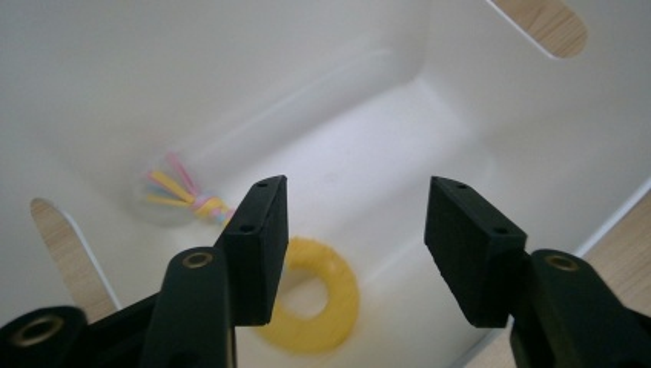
the spot at x=152, y=144 depth from viewpoint	21.0cm
3D distance between the spot at x=533, y=146 and the spot at x=484, y=175	3.9cm
the spot at x=492, y=117 depth	24.3cm
